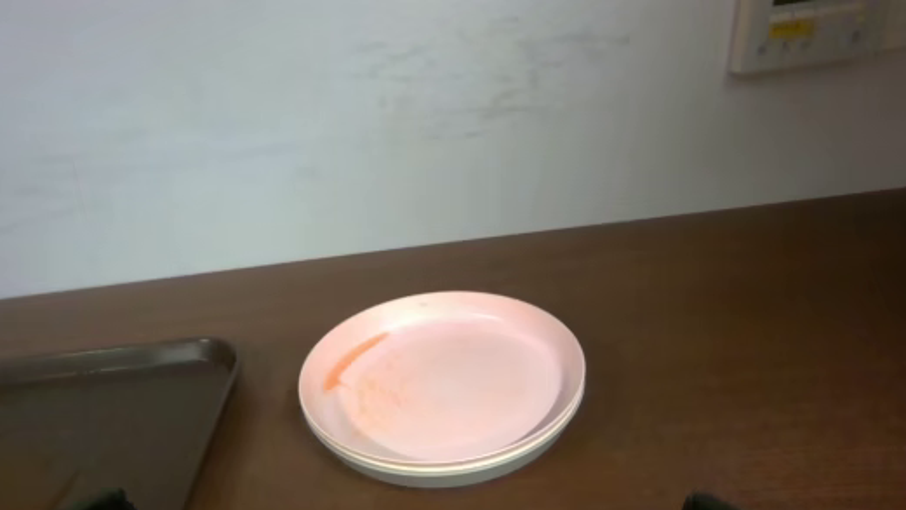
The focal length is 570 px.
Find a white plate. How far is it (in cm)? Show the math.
Pixel: (444, 376)
Opposite edges: (299, 392), (583, 366)
Span in pixels = √((583 - 299)² + (392 - 366)²) = 285 px
Physical span ≈ 18.7 cm
Distance from the camera = focal length × physical span / span in pixels = 570 × 18.7 / 285 = 37.4 cm
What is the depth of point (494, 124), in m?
0.564
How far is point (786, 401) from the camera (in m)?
0.343
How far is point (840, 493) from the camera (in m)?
0.282
